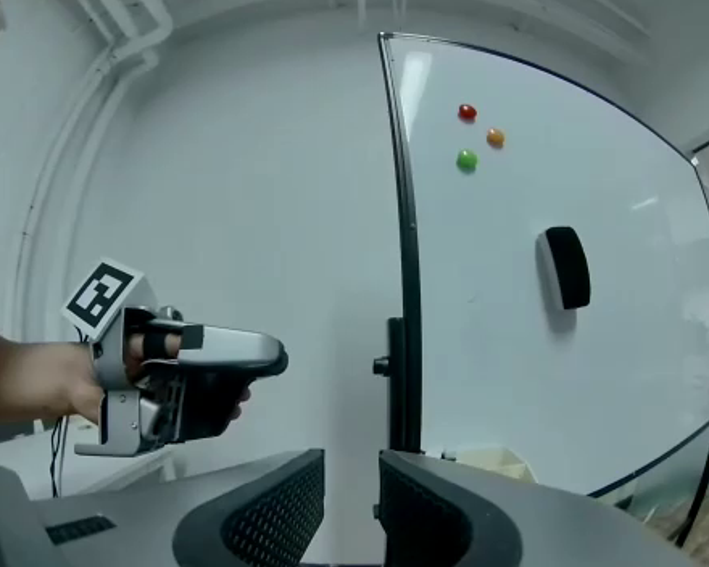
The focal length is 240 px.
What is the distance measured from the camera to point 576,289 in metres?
0.260

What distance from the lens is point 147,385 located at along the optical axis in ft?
0.471

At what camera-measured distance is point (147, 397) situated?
5.33 inches

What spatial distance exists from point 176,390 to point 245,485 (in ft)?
0.538

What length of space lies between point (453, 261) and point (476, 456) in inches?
9.64

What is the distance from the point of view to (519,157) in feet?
1.053

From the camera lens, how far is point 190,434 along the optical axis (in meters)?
0.168

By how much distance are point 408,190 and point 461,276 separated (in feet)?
0.418

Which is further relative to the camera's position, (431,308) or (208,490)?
(431,308)

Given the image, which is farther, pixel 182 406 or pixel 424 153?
pixel 424 153

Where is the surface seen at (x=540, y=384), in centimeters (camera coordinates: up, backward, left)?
(-12.4, -25.7, -24.9)

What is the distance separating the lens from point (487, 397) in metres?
0.258

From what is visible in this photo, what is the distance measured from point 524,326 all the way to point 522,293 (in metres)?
0.043

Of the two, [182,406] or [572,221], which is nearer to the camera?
[182,406]

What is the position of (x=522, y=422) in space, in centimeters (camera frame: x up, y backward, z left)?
(-17.5, -24.7, -22.4)

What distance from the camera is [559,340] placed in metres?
0.270

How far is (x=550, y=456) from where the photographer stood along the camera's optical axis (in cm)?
23.0
